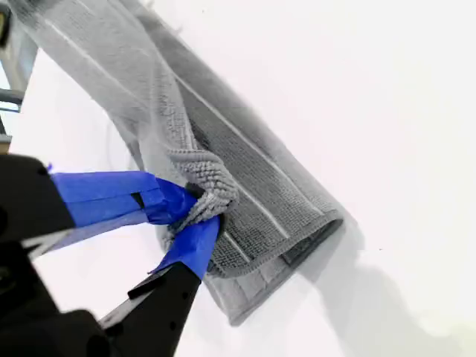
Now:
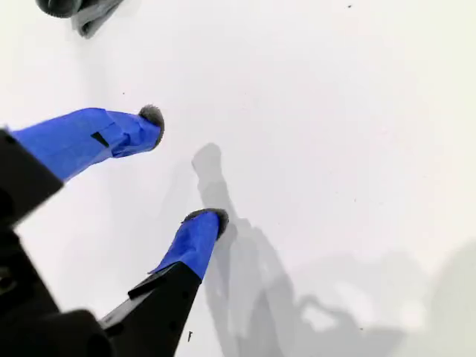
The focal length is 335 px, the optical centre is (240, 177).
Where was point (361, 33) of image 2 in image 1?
[373, 254]
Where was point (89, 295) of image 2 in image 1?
out of view
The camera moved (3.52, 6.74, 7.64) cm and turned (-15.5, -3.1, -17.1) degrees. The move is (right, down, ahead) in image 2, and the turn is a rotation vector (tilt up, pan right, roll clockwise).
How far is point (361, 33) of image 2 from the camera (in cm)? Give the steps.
Same point in image 1: (373, 254)
Lens distortion: small
Without the rotation = (373, 254) rotated by (15.5, 3.1, 17.1) degrees = (374, 201)
Disparity in y = 201 - 33 = 168 px
Pixels from centre = 201 - 177 = 24 px
Depth = (focal length * move down - pixels from centre * move ahead) / disparity = (335 * 6.74 - 24 * 7.64) / 168 = (2257.9 - 183.36) / 168 = 2074.54 / 168 = 12.3 cm
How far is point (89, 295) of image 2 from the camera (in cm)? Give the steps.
Same point in image 1: out of view, so can't triangulate
Estimated depth ≈ 20.7 cm
